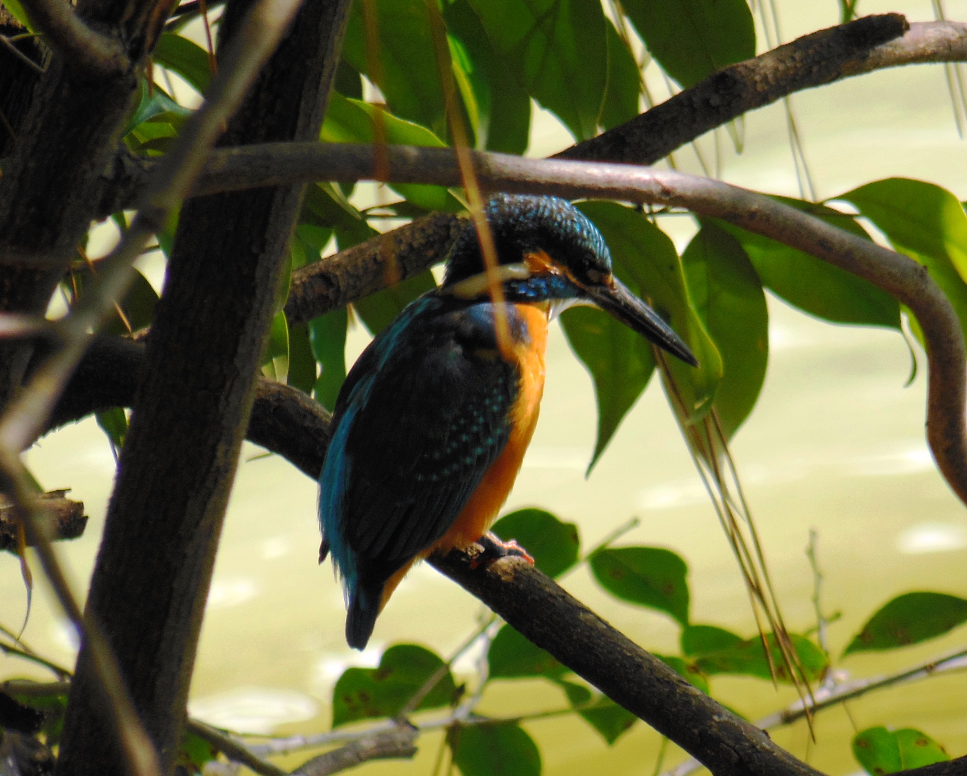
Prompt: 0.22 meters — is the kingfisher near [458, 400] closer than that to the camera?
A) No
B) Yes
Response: A

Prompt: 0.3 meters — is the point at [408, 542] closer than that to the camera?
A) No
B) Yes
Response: A

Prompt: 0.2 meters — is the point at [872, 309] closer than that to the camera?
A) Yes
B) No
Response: B

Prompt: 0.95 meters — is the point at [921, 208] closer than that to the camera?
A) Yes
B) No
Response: A

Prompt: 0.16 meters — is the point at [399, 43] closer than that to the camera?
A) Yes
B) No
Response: B

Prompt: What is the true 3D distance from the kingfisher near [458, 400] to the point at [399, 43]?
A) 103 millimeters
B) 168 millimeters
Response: A

